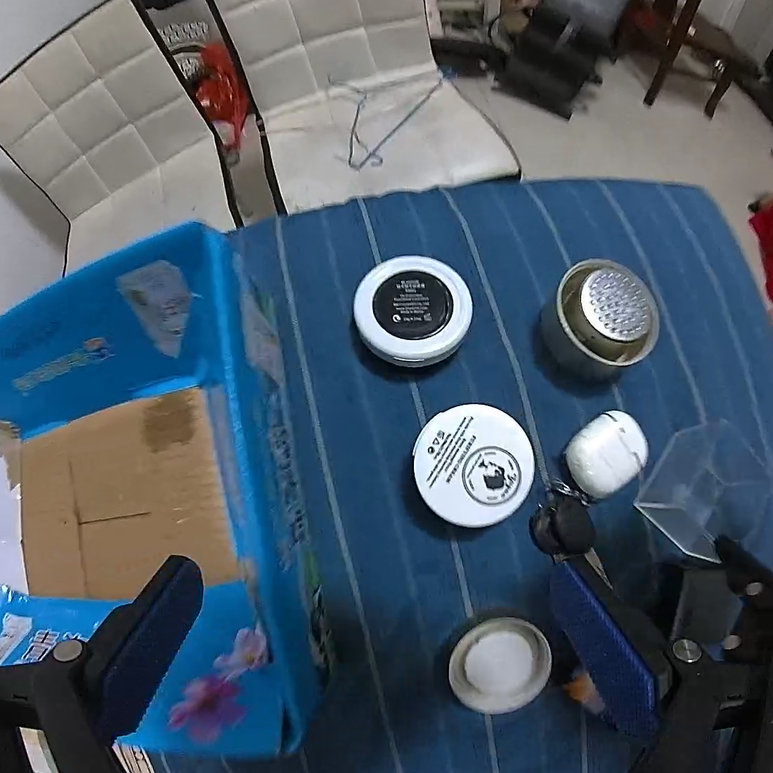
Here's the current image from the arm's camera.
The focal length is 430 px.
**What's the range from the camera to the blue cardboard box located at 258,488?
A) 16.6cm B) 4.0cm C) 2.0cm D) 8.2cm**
A

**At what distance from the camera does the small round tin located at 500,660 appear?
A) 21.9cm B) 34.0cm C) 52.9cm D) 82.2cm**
A

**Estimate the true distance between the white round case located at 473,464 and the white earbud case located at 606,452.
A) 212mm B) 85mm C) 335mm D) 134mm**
B

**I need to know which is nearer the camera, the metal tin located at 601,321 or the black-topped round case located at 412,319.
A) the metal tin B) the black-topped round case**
A

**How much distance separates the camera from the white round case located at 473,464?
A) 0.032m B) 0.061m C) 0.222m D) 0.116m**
C

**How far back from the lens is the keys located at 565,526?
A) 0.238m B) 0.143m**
A

